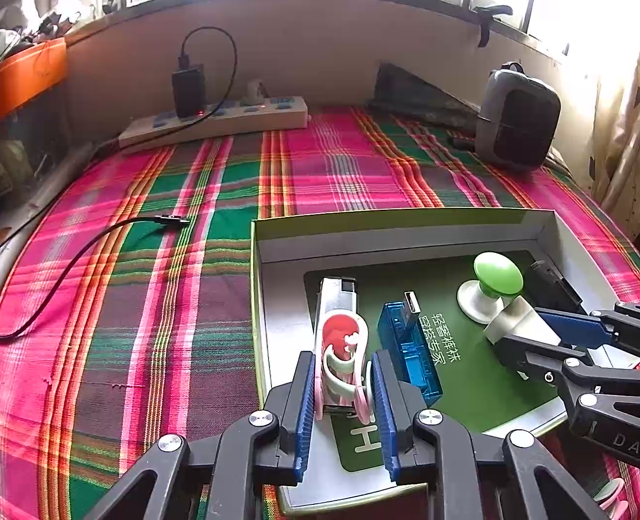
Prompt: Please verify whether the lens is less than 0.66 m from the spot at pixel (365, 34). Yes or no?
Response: Yes

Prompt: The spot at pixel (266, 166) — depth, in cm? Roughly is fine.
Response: 28 cm

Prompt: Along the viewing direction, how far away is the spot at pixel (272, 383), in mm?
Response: 135 mm

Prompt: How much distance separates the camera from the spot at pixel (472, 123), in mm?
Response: 409 mm

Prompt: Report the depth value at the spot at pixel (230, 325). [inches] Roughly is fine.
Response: 6 in

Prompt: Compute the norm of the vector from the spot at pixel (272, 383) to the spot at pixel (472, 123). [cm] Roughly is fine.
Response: 48 cm

